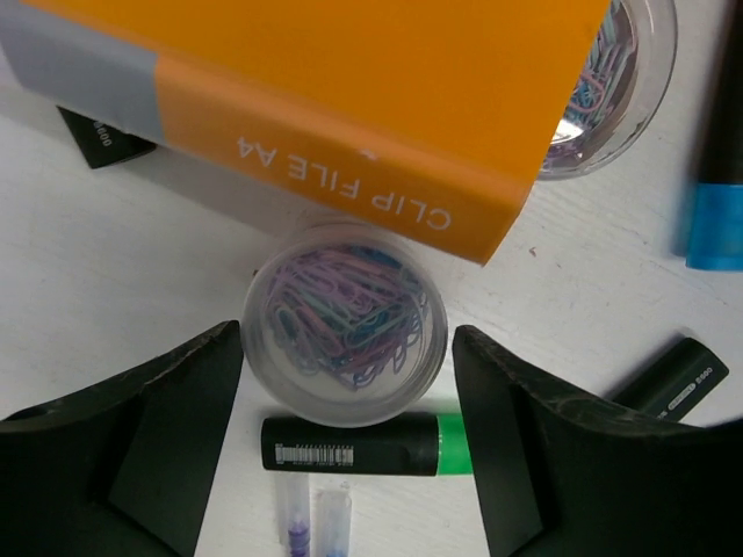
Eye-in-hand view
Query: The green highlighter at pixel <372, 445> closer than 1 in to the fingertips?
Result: No.
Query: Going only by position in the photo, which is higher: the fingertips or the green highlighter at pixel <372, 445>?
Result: The fingertips.
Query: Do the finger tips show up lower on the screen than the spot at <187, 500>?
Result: No.
